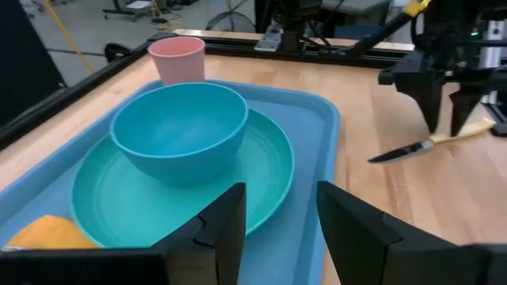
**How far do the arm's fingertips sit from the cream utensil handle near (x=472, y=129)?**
Estimated at 0.420 m.

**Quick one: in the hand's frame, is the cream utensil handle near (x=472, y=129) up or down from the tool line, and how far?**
Go 0.053 m down.

